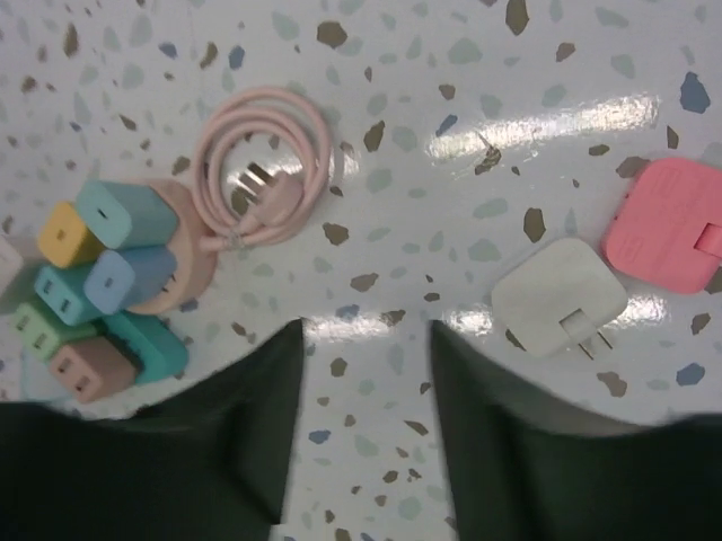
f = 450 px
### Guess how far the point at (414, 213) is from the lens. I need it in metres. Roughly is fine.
The camera is 0.29 m from the point at (414, 213).

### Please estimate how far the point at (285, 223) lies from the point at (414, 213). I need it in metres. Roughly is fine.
approx 0.08 m

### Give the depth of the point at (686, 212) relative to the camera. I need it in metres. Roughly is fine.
Estimated at 0.23 m.

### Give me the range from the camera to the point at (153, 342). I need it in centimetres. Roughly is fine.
I'd estimate 34 cm.

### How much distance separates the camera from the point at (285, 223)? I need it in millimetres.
Looks like 292 mm.

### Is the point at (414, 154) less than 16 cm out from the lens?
no

